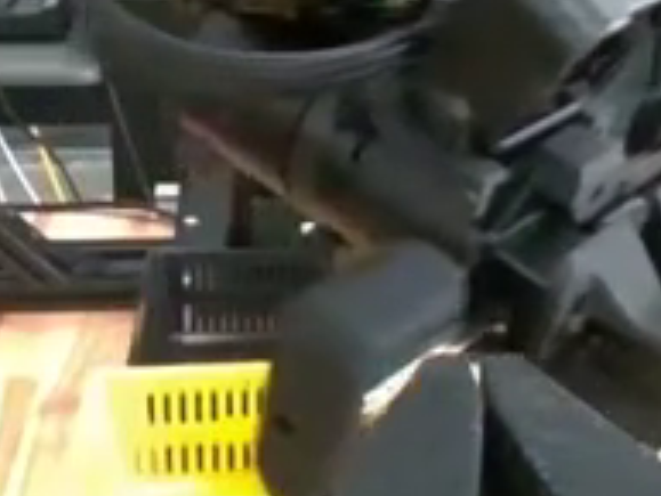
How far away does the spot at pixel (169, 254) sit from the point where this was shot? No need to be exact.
~68 centimetres
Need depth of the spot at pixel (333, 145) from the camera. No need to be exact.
~29 centimetres
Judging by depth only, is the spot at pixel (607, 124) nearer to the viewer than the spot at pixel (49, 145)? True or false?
True
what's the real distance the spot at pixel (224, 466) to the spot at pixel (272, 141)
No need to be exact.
~27 centimetres
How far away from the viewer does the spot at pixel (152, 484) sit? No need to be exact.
~52 centimetres
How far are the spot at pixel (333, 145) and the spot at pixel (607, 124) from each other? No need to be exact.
~7 centimetres
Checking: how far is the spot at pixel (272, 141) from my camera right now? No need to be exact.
~30 centimetres
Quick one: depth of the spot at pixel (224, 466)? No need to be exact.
~53 centimetres
